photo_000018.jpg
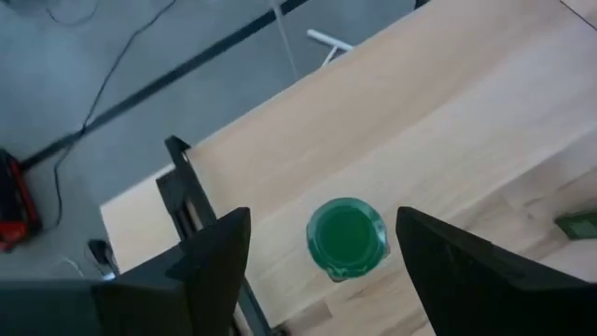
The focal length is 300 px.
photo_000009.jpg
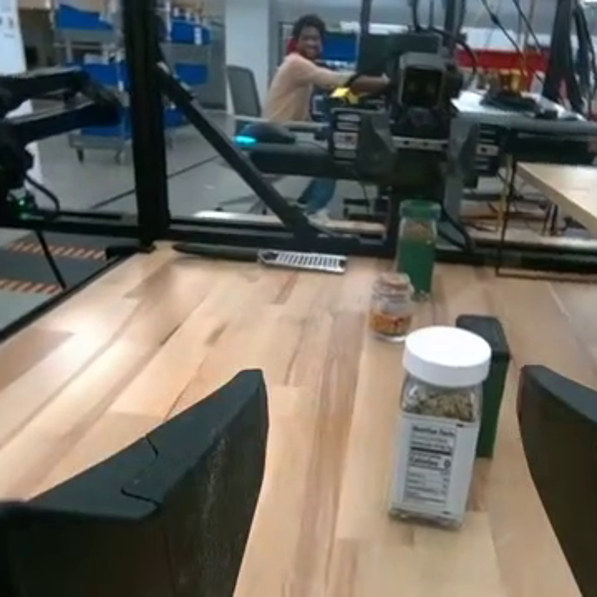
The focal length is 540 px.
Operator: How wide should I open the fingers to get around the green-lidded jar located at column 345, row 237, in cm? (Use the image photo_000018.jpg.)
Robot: That'd be about 4.4 centimeters.
